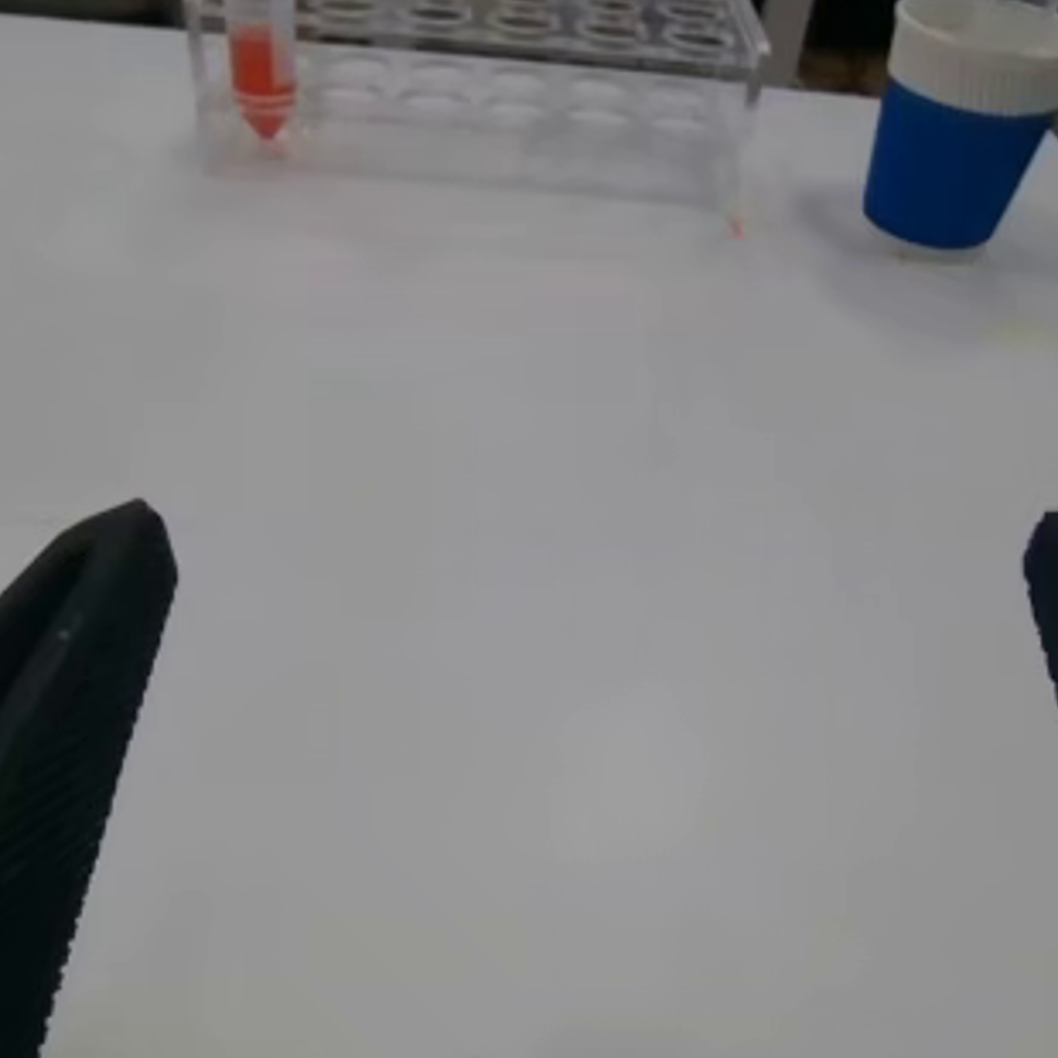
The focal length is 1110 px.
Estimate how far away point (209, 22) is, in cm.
47.1
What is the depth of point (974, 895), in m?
0.26
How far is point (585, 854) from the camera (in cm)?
26.2
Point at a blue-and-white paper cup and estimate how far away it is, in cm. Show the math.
Location: (977, 97)
Edges: (944, 251), (992, 45)
Apparent span = sqrt((992 - 944)^2 + (251 - 45)^2) = 212 px
Physical span: about 8.6 cm
Distance = focal length * physical span / apparent span = 1110 * 8.6 / 212 = 45.0 cm
